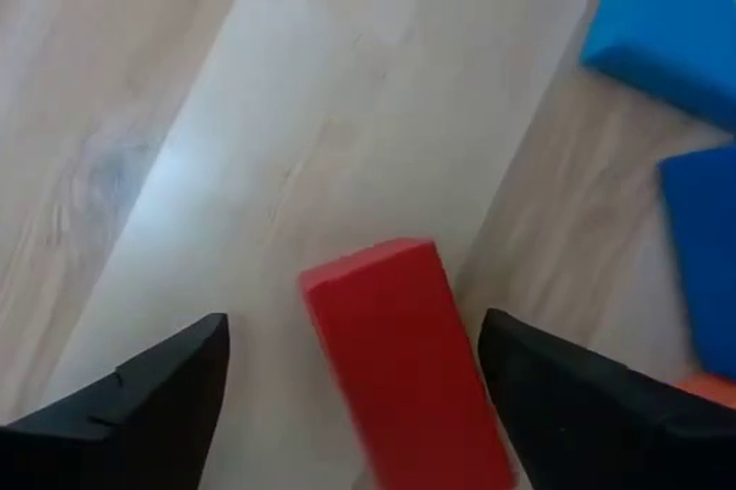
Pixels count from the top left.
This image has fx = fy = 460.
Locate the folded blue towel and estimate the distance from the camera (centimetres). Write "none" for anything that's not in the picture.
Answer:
none
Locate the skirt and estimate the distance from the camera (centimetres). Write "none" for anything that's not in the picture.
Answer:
none
